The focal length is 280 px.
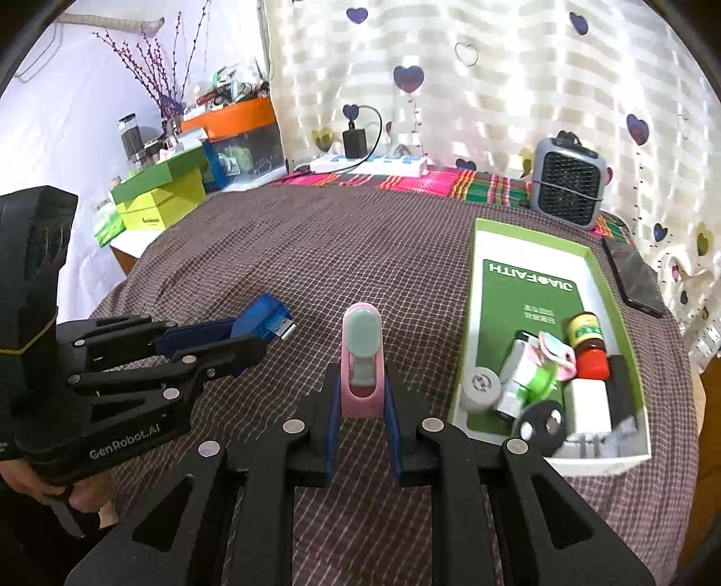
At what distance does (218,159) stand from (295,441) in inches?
29.61

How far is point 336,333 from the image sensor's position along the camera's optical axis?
229 millimetres

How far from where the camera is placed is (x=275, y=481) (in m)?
0.055

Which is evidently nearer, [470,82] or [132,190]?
[470,82]

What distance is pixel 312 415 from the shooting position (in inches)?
3.35

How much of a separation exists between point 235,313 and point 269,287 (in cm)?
4.6

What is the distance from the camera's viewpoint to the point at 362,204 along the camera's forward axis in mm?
408

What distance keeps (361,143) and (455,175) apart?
0.209 m

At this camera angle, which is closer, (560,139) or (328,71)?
(560,139)

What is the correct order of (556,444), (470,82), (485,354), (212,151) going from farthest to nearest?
(212,151) > (470,82) > (485,354) > (556,444)

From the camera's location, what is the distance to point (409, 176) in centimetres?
49.5

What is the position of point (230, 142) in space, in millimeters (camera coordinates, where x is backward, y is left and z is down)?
(-554, 319, -397)

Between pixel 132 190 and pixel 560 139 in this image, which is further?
pixel 132 190

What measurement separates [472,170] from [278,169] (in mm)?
499

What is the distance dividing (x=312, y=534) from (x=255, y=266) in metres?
0.276

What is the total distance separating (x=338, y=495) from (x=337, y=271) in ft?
0.701

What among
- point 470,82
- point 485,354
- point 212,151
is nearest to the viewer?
point 485,354

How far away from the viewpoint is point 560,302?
22.2 centimetres

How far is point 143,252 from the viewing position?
40.9 centimetres

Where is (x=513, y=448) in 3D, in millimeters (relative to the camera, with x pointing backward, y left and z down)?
(-63, -45, 42)

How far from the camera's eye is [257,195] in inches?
19.39

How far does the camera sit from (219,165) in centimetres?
60.1

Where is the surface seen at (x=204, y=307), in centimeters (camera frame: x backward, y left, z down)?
(-26.4, 16.4, 0.6)
